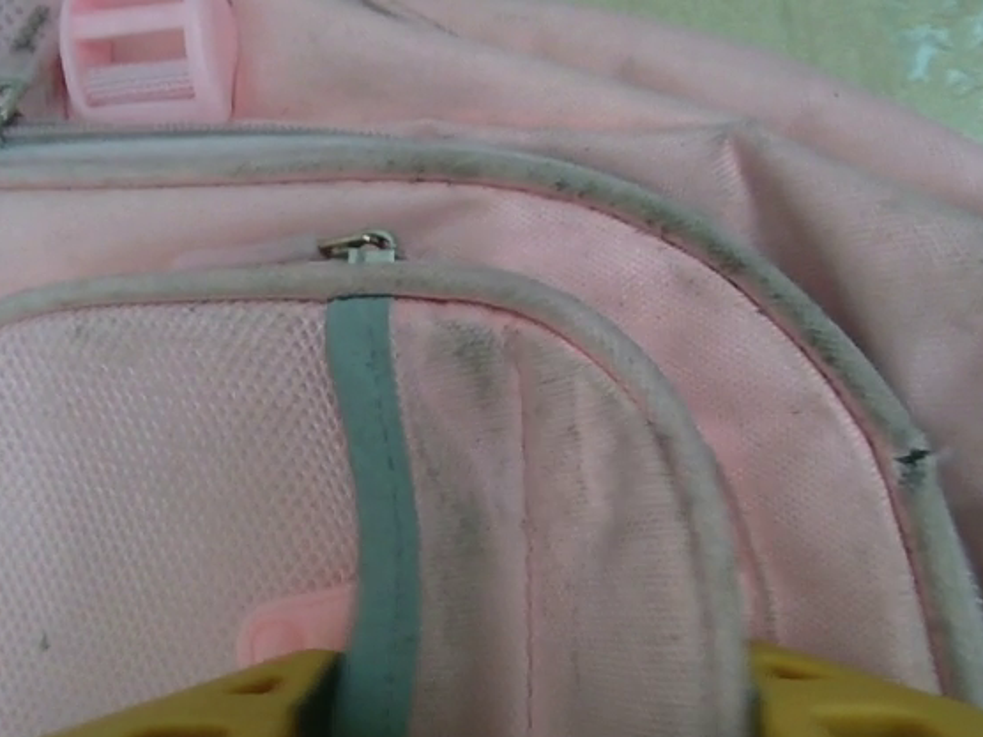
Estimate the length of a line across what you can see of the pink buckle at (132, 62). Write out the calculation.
Actual span ≈ 2.7 cm
Edges: (62, 62), (236, 62)
Span in pixels = 236 − 62 = 174 px
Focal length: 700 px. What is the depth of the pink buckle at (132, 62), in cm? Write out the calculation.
Distance = focal length × actual span / span in pixels = 700 × 2.7 / 174 = 10.9 cm
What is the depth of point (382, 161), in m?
0.099
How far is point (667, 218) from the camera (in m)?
0.098
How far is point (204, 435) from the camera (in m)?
0.090
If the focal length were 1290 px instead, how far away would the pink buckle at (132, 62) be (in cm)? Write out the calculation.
Distance = focal length × actual span / span in pixels = 1290 × 2.7 / 174 = 20.0 cm
